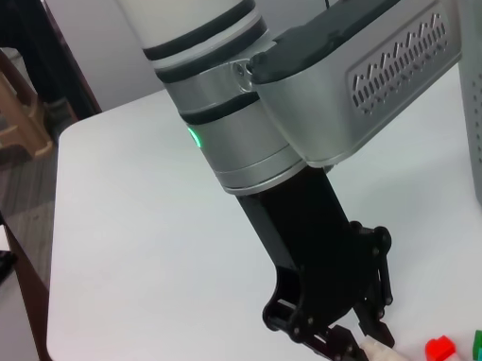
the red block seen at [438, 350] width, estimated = 0.018 m.
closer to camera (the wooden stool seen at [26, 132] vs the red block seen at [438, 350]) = The red block.
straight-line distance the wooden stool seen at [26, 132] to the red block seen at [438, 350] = 2.670 m.
